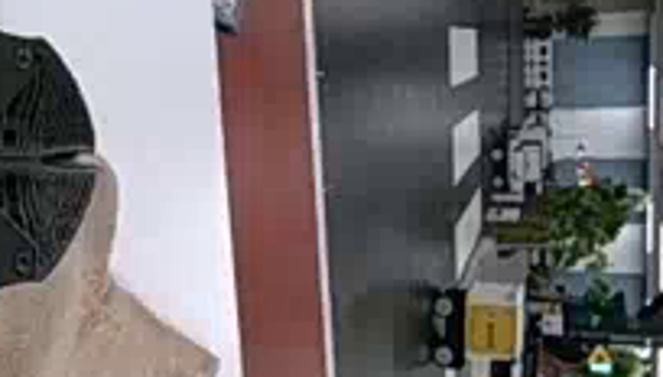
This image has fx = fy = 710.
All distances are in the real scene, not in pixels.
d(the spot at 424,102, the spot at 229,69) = 321.1 centimetres.
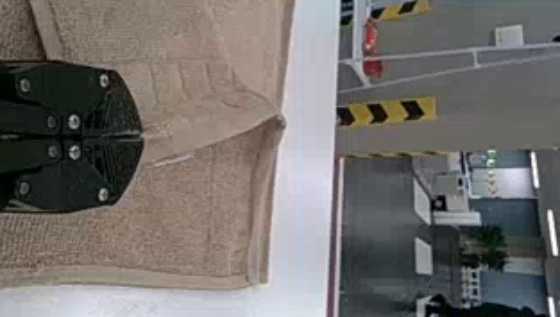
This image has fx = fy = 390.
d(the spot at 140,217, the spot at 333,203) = 280.8 centimetres.
